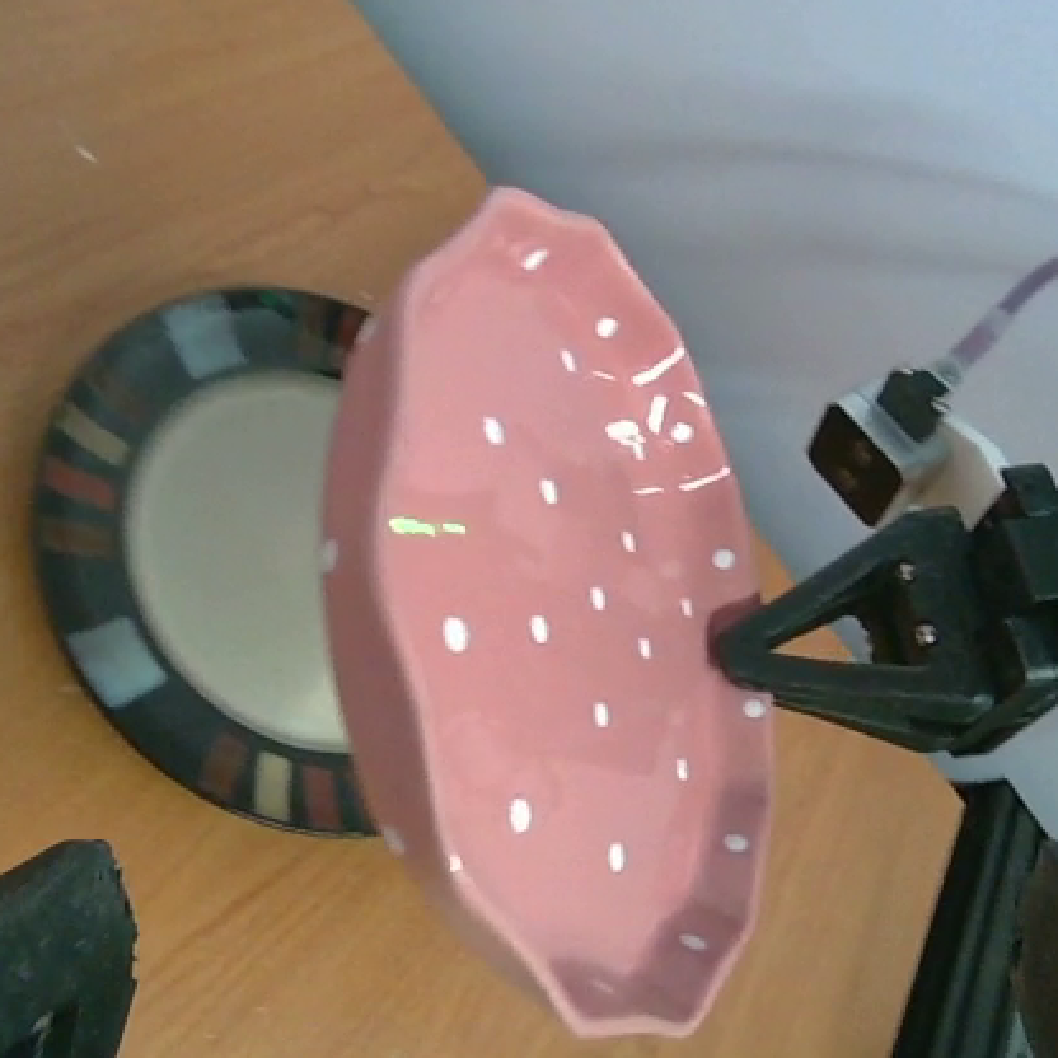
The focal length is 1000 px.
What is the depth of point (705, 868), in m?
0.277
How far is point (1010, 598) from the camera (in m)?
0.287
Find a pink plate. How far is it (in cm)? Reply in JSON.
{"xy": [535, 522], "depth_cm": 23.8}
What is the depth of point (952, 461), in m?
0.338
